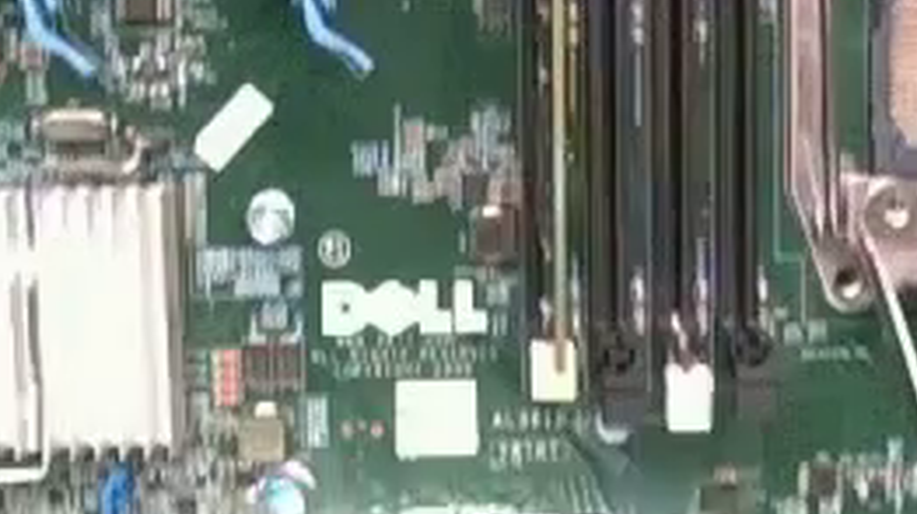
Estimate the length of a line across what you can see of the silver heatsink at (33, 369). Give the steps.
Actual span ≈ 4.6 cm
Edge pixels: (28, 190), (37, 473)
Apparent span = √((37 − 28)² + (473 − 190)²) = 283 px
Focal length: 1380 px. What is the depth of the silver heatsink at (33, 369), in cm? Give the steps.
Distance = focal length × actual span ÷ apparent span = 1380 × 4.6 ÷ 283 = 22.4 cm
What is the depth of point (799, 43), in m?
0.218
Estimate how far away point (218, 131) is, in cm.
21.8
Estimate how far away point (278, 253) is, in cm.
22.0
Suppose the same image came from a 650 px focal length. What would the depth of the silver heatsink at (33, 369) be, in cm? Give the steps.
Distance = focal length × actual span ÷ apparent span = 650 × 4.6 ÷ 283 = 10.6 cm
